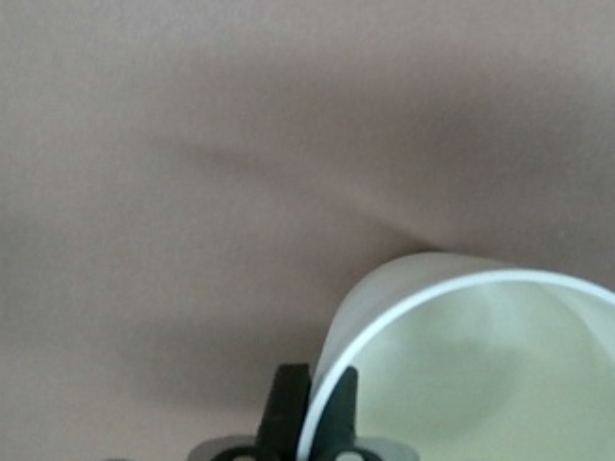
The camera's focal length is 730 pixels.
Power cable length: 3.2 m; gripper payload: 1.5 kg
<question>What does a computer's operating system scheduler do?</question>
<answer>It decides which programs or threads get to run on the processor and when.</answer>
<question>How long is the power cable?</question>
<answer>The power cable is 3.2 m long.</answer>
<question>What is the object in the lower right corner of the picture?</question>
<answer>A white cup</answer>
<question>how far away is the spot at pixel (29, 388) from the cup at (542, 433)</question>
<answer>About 14.6 cm</answer>
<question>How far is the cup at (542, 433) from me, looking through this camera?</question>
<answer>About 19.1 cm</answer>
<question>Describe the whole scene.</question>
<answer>A dark two-fingered gripper at the bottom of the view has its fingers on either side of the rim of a white cup. The cup is partly cut off by the edge of the picture, and its inside looks pale and slightly greenish. Behind it is a plain grayish-brown surface with soft shadows.</answer>
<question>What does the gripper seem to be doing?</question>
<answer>It seems to be grasping a cup by its rim, either to pick it up or set it down.</answer>
